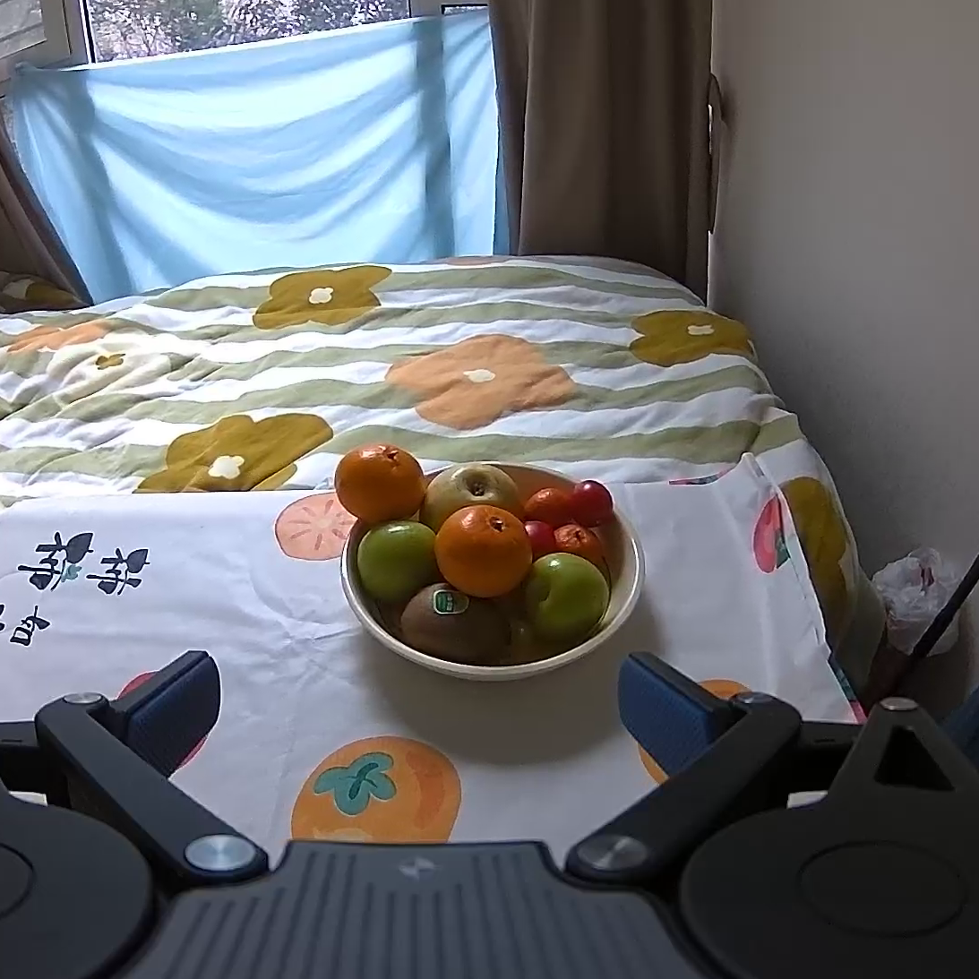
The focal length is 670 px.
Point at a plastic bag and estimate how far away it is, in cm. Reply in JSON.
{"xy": [914, 587], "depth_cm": 73.1}
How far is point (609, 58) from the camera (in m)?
1.208
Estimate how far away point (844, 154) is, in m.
0.817
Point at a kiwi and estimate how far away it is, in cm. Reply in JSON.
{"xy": [457, 628], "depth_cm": 38.7}
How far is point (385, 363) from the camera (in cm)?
110.1
